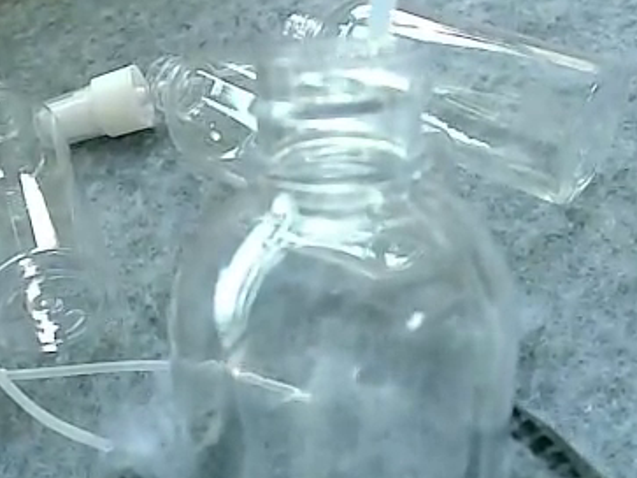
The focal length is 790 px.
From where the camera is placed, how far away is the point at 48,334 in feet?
0.80

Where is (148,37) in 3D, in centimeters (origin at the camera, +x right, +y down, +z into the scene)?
(-7.3, -8.5, 34.2)

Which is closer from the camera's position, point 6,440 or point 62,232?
point 6,440

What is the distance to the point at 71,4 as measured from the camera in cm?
37.1

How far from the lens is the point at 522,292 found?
0.745 feet

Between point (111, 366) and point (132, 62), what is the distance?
0.15 m

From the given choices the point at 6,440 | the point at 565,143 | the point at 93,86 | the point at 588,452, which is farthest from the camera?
the point at 93,86

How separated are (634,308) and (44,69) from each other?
0.25 m

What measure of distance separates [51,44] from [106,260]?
0.454 feet

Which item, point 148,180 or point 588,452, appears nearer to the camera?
point 588,452

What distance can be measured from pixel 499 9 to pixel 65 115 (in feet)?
0.55

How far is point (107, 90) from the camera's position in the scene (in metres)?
0.29

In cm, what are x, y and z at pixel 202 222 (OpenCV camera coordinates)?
(-3.9, -0.6, 26.5)

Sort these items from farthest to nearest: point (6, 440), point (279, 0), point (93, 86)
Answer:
point (279, 0), point (93, 86), point (6, 440)

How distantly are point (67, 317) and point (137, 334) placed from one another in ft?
0.09

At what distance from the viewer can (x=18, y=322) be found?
0.817 feet

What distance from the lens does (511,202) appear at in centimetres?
24.9

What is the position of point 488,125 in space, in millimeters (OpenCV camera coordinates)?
(56, -37, 272)

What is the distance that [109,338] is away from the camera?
0.784 feet

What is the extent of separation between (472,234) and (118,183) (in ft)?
0.42

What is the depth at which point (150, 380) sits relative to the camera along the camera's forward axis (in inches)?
8.90

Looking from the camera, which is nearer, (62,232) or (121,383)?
(121,383)

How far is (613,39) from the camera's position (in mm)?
290
